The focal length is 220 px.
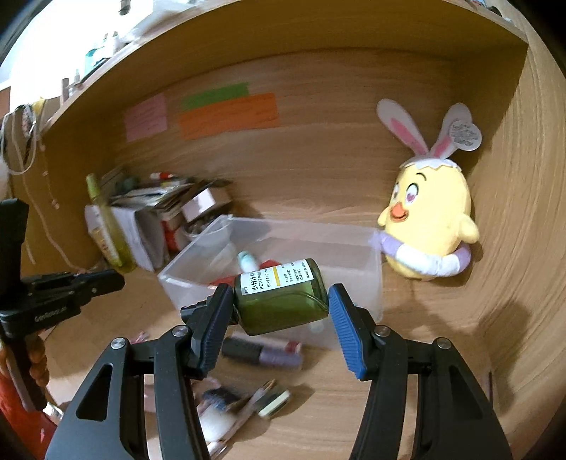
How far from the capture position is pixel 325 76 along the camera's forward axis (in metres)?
0.285

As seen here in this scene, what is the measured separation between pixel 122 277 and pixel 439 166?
15.57 inches

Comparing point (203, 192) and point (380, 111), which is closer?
point (380, 111)

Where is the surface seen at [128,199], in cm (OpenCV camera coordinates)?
(-30.9, -7.3, 36.8)

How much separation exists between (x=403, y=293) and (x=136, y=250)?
47.4 cm

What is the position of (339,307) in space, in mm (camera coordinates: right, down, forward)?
(28, 33, 93)

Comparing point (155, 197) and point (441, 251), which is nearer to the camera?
point (441, 251)

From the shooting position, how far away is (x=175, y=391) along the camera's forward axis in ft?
0.141

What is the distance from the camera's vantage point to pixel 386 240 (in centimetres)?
26.3

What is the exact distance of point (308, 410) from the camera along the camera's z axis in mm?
161

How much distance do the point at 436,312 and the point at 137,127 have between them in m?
0.686

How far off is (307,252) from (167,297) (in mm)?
244

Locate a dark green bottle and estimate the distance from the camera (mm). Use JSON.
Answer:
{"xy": [283, 300], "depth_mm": 114}

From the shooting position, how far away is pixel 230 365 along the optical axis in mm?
214

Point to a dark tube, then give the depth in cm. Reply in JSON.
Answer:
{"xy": [261, 350], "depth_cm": 20.7}

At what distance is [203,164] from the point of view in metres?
0.419

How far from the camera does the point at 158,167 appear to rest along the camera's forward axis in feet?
1.454

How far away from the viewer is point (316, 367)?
0.669 ft

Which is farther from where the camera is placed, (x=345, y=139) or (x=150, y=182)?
(x=150, y=182)
